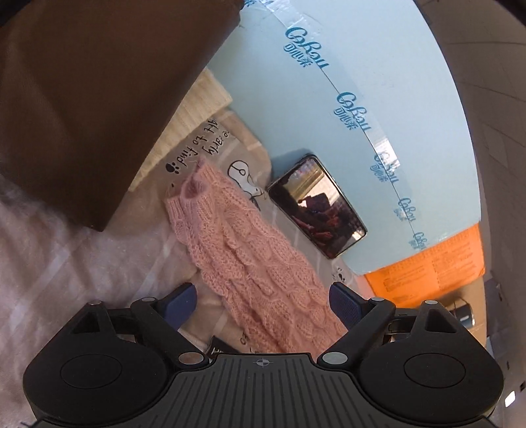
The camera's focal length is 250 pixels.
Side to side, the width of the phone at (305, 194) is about 7.4 centimetres.
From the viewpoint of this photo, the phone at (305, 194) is 30.2 centimetres away.
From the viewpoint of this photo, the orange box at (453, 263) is 42.7 centimetres away.
